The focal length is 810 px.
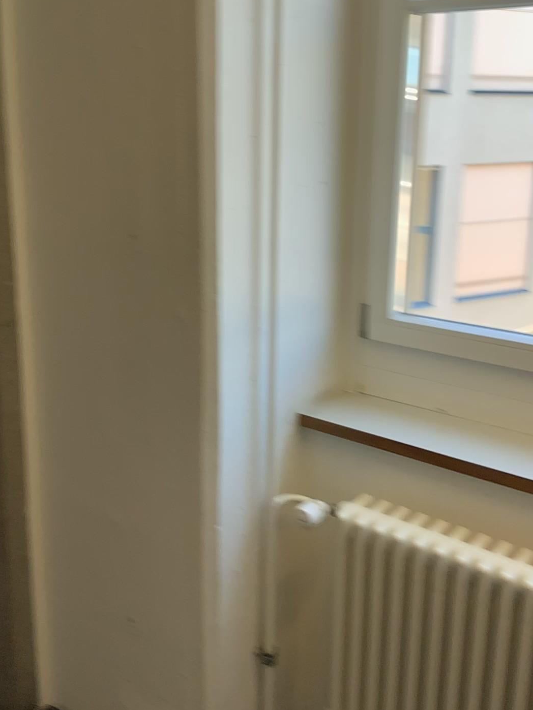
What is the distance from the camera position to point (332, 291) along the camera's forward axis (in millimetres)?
2081

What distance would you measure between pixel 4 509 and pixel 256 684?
2.62 feet

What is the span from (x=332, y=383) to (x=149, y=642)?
782 millimetres

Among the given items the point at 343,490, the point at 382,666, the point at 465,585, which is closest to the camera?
the point at 465,585

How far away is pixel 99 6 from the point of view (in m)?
1.60

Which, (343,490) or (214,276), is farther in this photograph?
(343,490)

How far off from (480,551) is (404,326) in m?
0.58

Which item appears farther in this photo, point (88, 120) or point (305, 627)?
point (305, 627)

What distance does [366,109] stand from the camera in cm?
193

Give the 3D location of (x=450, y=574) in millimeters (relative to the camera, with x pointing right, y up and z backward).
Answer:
(370, -440, -1686)

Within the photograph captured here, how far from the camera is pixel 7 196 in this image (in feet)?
6.11

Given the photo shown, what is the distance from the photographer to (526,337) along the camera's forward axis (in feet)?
6.00

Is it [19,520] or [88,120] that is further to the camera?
[19,520]

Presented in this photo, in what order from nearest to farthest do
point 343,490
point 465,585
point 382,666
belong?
point 465,585
point 382,666
point 343,490

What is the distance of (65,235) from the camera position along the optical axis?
71.2 inches

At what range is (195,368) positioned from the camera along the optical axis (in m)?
1.71

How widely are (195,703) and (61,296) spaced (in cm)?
101

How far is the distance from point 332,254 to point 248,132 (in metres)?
0.46

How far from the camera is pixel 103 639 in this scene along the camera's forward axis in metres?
2.08

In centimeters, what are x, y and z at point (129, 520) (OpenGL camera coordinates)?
(-32, -39, -192)

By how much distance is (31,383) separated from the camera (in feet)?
6.54

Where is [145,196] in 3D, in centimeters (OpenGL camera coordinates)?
(-25, 33, -165)

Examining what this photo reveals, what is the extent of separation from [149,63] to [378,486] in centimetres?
106
